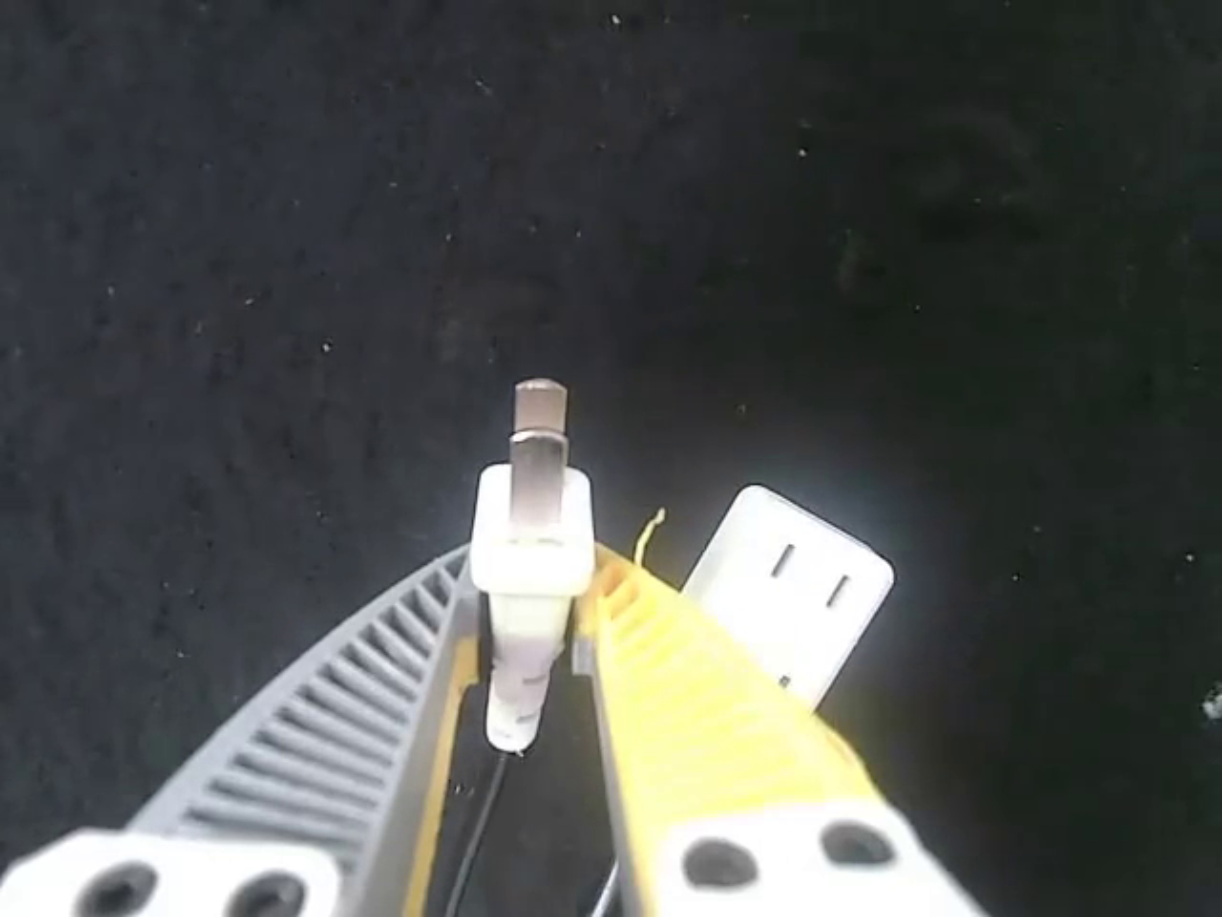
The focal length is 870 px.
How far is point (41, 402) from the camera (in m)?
0.175
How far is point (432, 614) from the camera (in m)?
0.111
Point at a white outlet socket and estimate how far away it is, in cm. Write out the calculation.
Position in the image: (787, 585)
Endpoints: (708, 544), (859, 638)
Span in pixels = sqrt((859 - 708)**2 + (638 - 544)**2) = 178 px
Physical span ~ 3.3 cm
Distance = focal length * physical span / span in pixels = 870 * 3.3 / 178 = 16.1 cm
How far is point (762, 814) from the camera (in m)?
0.079
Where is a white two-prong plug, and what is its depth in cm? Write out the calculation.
Position in the image: (531, 539)
Endpoints: (470, 566), (592, 566)
Span in pixels = 592 - 470 = 122 px
Physical span ~ 1.6 cm
Distance = focal length * physical span / span in pixels = 870 * 1.6 / 122 = 11.4 cm
